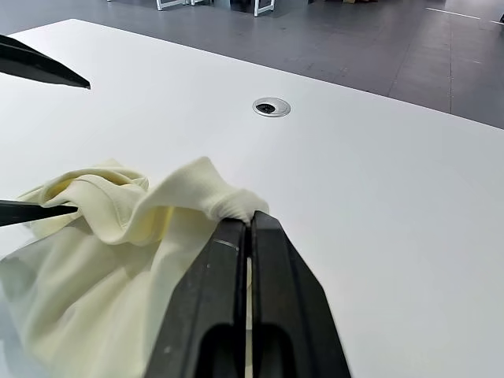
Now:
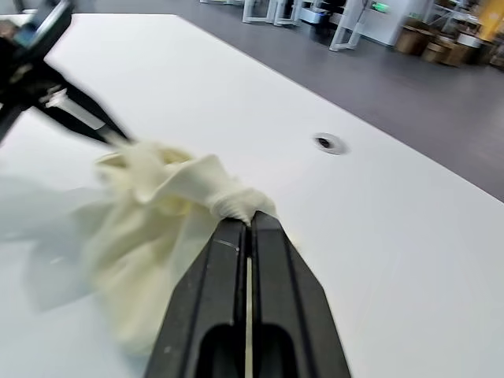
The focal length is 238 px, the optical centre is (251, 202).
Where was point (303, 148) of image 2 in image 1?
[247, 119]
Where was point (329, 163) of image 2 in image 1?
[276, 126]
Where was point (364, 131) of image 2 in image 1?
[303, 86]
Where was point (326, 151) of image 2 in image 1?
[270, 116]
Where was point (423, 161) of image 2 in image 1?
[365, 98]
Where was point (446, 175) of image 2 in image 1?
[390, 105]
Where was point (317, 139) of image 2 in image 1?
[258, 106]
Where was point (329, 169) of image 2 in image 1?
[278, 133]
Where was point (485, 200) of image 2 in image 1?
[431, 118]
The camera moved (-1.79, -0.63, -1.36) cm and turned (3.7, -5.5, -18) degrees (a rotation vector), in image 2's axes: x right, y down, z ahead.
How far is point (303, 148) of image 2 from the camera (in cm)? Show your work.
Same point in image 1: (247, 119)
Lens distortion: small
With the camera's turn undone = (247, 119) rotated by (-3.7, 5.5, 18) degrees = (293, 141)
Parallax in x = 293 - 303 = -10 px
Pixels from centre = 293 - 251 = 42 px
Depth = (focal length × move right - pixels from centre × move ahead) / parallax = (238 × (-1.79) - 42 × (-1.36)) / (-10) = (-426.02 - (-57.12)) / (-10) = -368.9 / (-10) = 36.9 cm
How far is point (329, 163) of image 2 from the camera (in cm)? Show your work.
Same point in image 1: (276, 126)
Lens distortion: small
With the camera's turn undone = (276, 126) rotated by (-3.7, 5.5, 18) degrees = (319, 156)
Parallax in x = 319 - 329 = -10 px
Pixels from centre = 319 - 251 = 68 px
Depth = (focal length × move right - pixels from centre × move ahead) / parallax = (238 × (-1.79) - 68 × (-1.36)) / (-10) = (-426.02 - (-92.48)) / (-10) = -333.54 / (-10) = 33.4 cm
